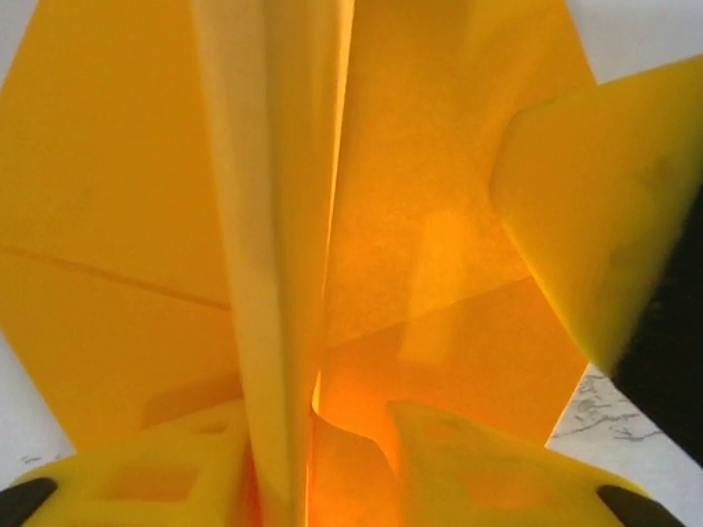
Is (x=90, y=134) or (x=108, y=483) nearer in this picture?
(x=108, y=483)

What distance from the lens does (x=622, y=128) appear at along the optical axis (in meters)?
0.062

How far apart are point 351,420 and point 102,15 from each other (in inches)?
3.29

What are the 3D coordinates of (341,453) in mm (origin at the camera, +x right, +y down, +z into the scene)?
(-2, 36, 104)

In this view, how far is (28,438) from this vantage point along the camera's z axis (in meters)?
0.091

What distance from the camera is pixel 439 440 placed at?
0.076 meters

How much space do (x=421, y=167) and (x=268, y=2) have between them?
0.037 meters

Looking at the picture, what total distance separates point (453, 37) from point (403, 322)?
0.168 feet

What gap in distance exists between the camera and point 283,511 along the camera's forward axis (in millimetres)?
90

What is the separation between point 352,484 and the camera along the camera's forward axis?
105 mm

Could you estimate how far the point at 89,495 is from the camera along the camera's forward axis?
6.0 cm

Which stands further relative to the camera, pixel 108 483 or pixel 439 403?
pixel 439 403

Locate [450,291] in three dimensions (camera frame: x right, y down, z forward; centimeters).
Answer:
(1.8, 0.5, 10.2)

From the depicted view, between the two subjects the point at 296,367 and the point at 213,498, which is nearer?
the point at 213,498

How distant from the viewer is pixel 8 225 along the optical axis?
8.7 cm

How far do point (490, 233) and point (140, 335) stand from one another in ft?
0.217

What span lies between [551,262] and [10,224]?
85 mm

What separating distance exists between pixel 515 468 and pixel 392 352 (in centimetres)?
3.6

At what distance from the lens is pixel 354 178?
0.096 metres

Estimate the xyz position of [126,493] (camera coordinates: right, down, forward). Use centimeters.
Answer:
(-2.9, 3.0, 6.9)

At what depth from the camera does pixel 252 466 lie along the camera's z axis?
80 millimetres
